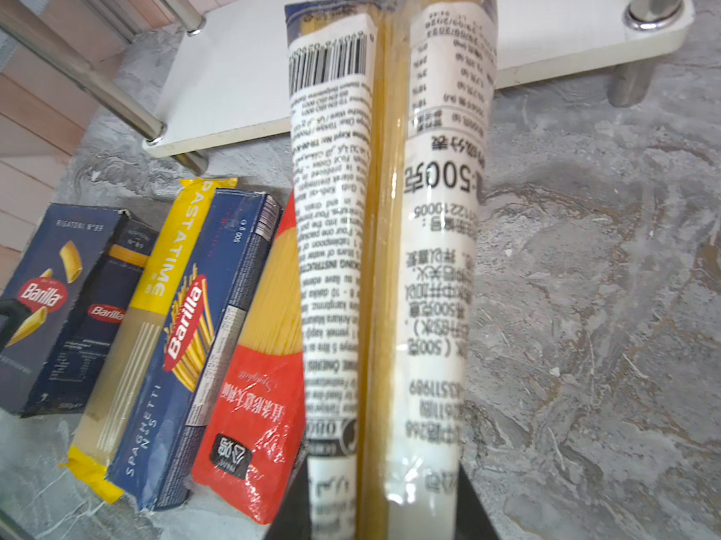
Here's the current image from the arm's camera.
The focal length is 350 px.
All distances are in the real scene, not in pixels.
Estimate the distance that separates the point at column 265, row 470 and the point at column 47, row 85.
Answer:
approx. 0.761 metres
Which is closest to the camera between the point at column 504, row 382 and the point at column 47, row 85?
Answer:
the point at column 504, row 382
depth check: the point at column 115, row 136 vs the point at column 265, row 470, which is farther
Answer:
the point at column 115, row 136
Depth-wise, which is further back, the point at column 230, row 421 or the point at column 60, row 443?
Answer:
the point at column 60, row 443
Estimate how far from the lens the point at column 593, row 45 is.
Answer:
approx. 0.219 metres
